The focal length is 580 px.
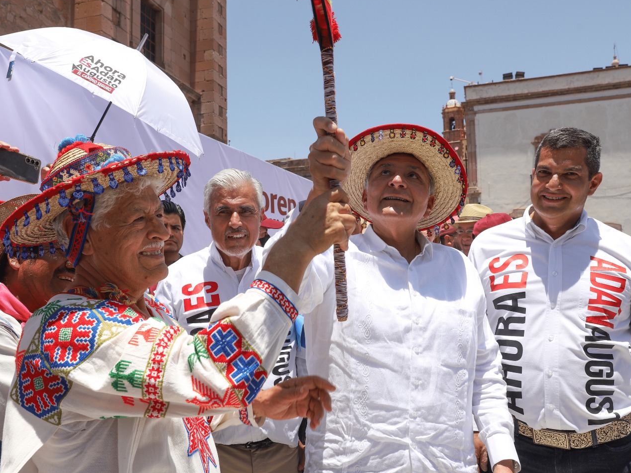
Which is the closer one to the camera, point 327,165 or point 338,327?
point 327,165

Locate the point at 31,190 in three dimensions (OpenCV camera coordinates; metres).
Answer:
(-2.27, -0.36, 4.61)

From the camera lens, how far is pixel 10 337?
201cm

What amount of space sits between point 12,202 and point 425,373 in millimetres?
1822

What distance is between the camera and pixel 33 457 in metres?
1.62

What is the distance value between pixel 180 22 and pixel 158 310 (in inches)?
586

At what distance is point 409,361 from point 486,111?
3119 cm

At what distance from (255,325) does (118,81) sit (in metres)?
3.65

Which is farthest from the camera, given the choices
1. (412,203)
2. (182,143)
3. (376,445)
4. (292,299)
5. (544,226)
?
(182,143)

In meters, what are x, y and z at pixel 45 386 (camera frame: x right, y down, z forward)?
(-0.71, 0.39, 1.51)

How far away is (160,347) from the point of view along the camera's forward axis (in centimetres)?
143

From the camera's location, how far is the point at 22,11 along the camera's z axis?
10145 millimetres

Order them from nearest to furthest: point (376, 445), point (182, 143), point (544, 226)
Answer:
point (376, 445)
point (544, 226)
point (182, 143)

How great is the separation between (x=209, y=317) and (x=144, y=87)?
85.7 inches

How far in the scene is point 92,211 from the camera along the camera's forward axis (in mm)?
1715

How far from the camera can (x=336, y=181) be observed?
164 cm

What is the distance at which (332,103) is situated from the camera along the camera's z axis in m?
1.62

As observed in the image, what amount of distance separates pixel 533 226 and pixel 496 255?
0.84 feet

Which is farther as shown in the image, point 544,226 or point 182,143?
point 182,143

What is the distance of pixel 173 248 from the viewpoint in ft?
13.8

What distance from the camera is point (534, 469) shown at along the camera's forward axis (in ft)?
9.18

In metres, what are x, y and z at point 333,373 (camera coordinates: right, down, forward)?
(0.07, 0.53, 2.26)
